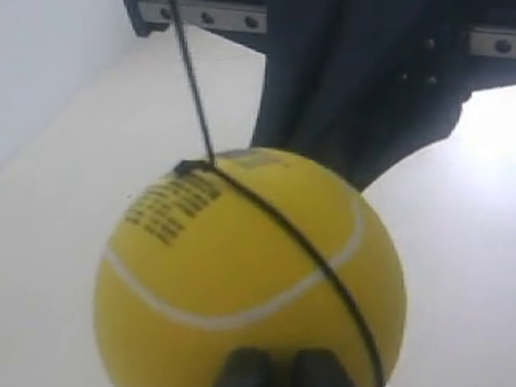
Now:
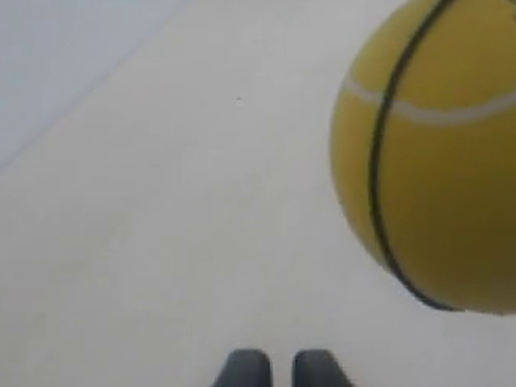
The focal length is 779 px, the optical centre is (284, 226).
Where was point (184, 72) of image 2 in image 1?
[73, 176]
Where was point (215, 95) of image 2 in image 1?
[105, 199]
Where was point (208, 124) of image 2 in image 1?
[98, 232]
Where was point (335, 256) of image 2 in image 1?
hidden
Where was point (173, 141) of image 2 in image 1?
[61, 254]
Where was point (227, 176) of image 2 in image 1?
hidden
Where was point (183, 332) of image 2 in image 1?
out of view
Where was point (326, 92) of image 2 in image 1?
hidden
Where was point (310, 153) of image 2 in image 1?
hidden
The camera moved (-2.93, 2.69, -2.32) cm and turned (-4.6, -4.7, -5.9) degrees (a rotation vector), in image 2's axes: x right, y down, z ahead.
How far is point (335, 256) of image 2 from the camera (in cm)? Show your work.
Match in image 1: hidden, so can't triangulate
Depth ≈ 47.5 cm
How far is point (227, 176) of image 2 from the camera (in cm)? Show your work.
Match in image 1: hidden, so can't triangulate
Depth ≈ 57.3 cm
